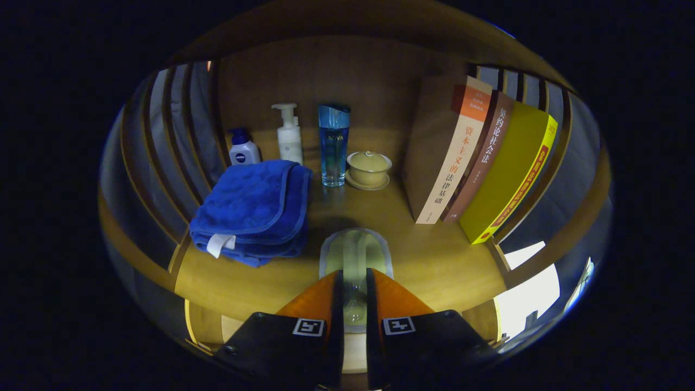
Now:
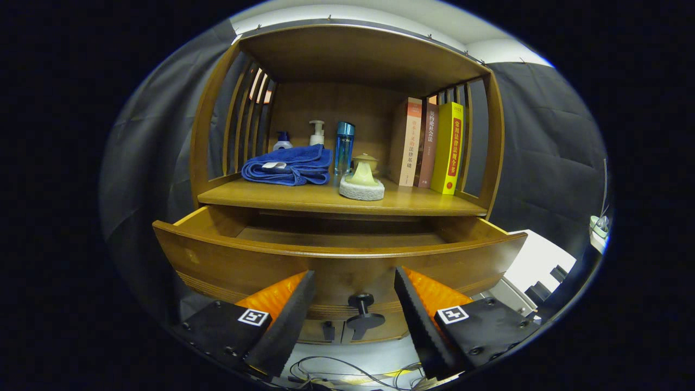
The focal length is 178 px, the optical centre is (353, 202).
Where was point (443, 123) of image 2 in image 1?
[513, 136]
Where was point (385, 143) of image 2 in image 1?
[402, 129]
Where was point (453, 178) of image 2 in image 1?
[494, 228]
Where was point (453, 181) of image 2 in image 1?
[492, 230]
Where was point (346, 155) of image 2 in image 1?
[338, 154]
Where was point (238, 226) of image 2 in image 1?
hidden
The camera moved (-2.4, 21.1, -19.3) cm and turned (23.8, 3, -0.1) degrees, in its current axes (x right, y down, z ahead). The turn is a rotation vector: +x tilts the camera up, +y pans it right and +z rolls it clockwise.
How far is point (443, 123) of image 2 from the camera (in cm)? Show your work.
Same point in image 1: (513, 136)
Lens distortion: too large to triangulate
Depth by eye: about 37.6 cm
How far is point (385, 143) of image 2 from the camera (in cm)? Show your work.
Same point in image 1: (402, 129)
Lens distortion: too large to triangulate
Depth by eye: about 57.4 cm
